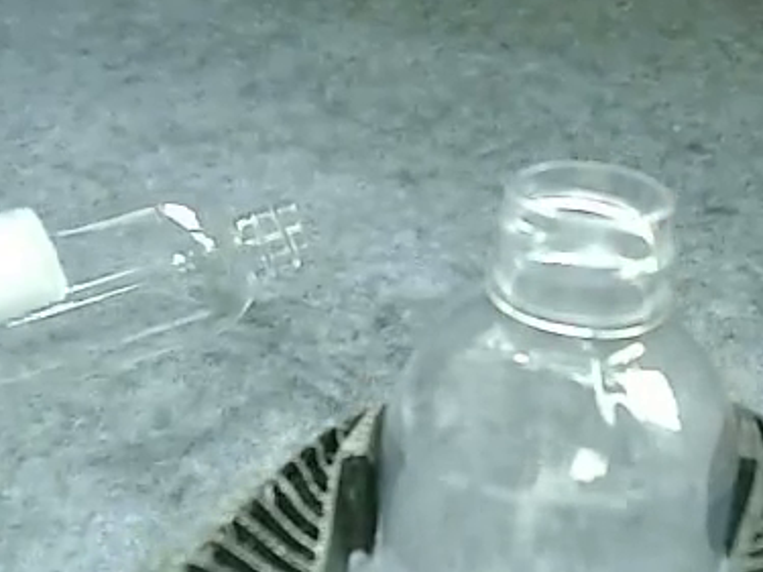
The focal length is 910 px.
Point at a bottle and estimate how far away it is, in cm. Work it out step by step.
Position in the image: (558, 436)
Edge pixels: (381, 451), (735, 451)
Size in pixels = 735 - 381 = 354 px
Real size ≈ 4.4 cm
Distance from the camera = focal length × real size / size in pixels = 910 × 4.4 / 354 = 11.3 cm
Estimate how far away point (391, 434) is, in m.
0.12
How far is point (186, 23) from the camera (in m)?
0.35
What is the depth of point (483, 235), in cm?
26.9
